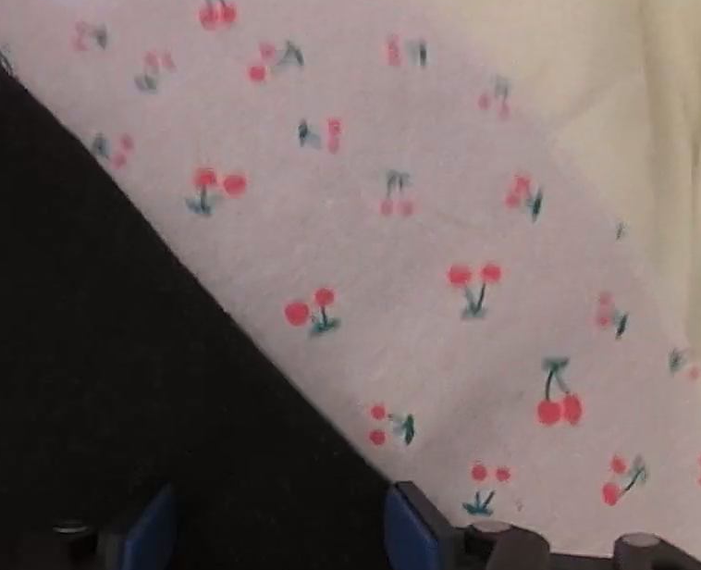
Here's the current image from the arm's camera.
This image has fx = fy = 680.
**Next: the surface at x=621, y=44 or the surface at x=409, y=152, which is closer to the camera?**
surface at x=409, y=152

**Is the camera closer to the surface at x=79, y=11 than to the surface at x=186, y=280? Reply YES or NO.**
NO

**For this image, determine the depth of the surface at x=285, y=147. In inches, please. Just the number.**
6.8

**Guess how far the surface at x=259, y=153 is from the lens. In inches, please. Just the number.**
6.8

